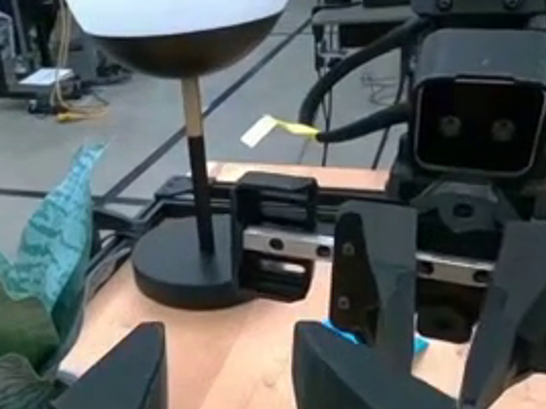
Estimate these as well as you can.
1. How far from the camera would you say the surface at x=45, y=265 is?
A: 36.7 centimetres B: 3.9 centimetres C: 8.2 centimetres D: 17.4 centimetres
A
2. Depth reading at the surface at x=3, y=39?
A: 1830.2 centimetres B: 487.1 centimetres C: 944.2 centimetres
B
3. Quick sanity check: the surface at x=524, y=237 more than 10 centimetres out from the camera?
A: Yes B: No
A
4. Range to the surface at x=49, y=188?
A: 318.2 centimetres B: 198.3 centimetres C: 510.4 centimetres
A
5. Check which of the surface at x=23, y=190 and the surface at x=151, y=259 is farther from the camera.
A: the surface at x=23, y=190 B: the surface at x=151, y=259
A
